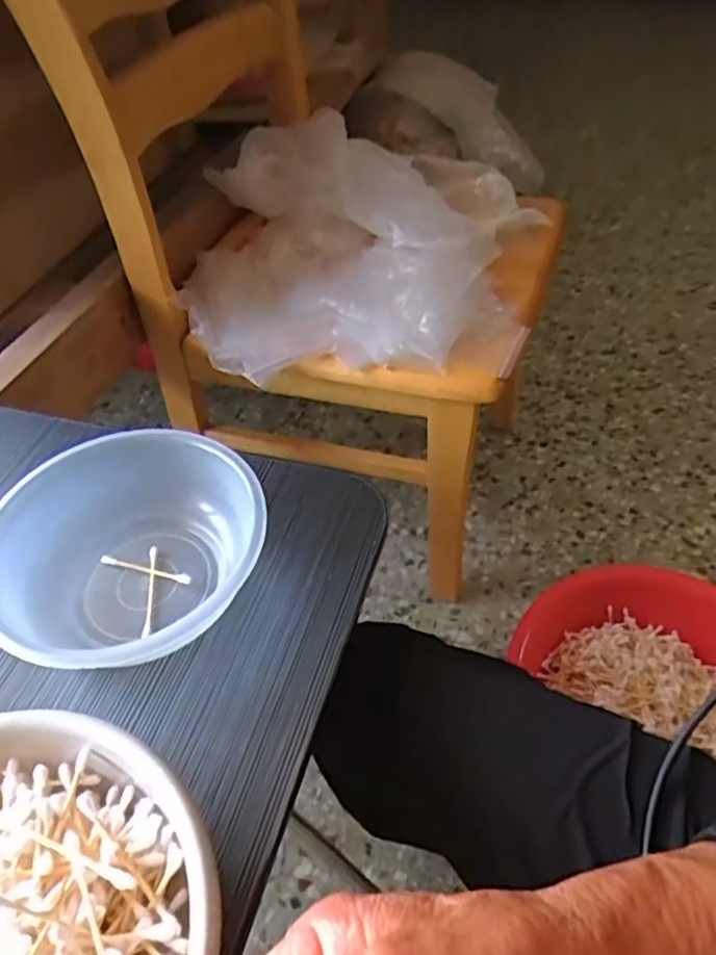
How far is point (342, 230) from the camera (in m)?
0.705
